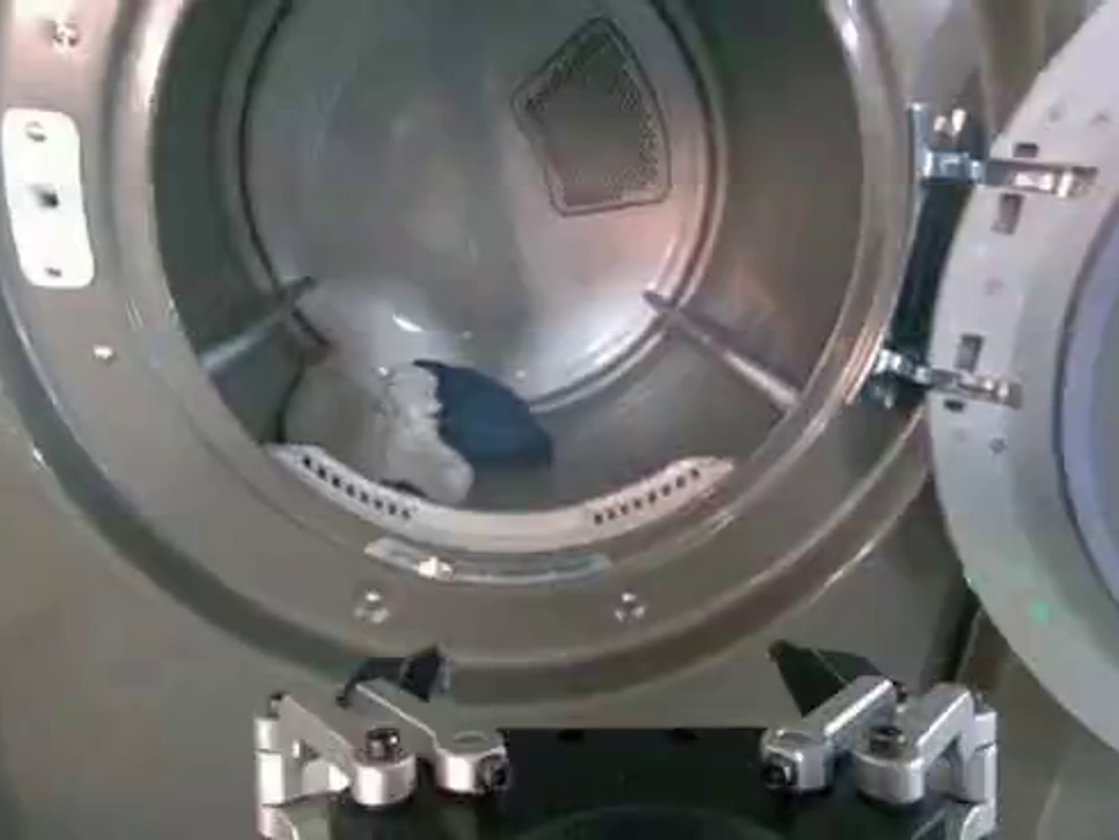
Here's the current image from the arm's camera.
the perforated vent at column 588, row 106 width, estimated (centimeters)	1.4
